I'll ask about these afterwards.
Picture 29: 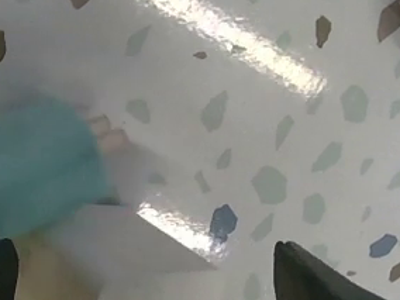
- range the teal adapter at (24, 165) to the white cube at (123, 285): 4.7 cm
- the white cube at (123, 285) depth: 14.9 cm
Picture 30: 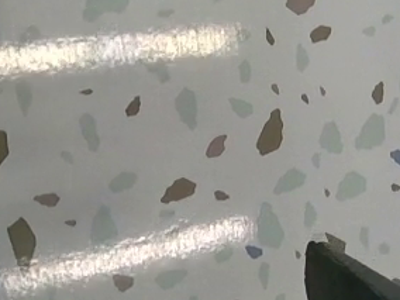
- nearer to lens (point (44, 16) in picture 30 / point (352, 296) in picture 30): point (352, 296) in picture 30
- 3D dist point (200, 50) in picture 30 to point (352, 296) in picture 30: 17.8 cm
